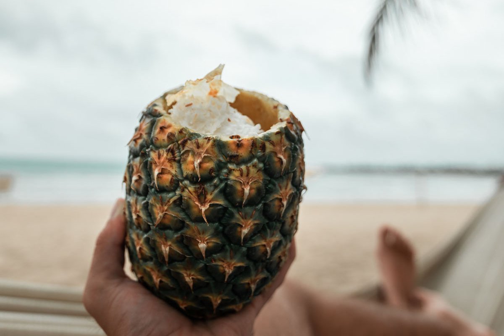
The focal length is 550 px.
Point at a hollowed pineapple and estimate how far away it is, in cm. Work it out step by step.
Position in the image: (213, 202)
Edge pixels: (187, 313), (241, 90)
Size in the image = sqrt((241 - 187)^2 + (313 - 90)^2) = 229 px
Actual size ≈ 14.5 cm
Distance = focal length * actual size / size in the image = 550 * 14.5 / 229 = 34.8 cm
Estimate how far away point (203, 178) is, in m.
0.34
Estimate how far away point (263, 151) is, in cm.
34.0
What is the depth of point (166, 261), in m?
0.35
